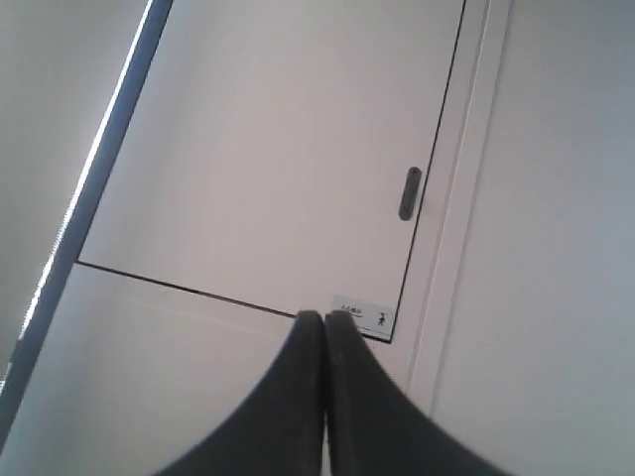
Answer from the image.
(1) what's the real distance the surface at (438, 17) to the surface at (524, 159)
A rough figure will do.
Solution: 13 centimeters
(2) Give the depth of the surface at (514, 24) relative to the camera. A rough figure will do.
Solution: 40 centimeters
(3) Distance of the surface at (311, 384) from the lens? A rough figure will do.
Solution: 8 centimeters
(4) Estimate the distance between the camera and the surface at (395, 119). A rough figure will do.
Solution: 38 centimeters
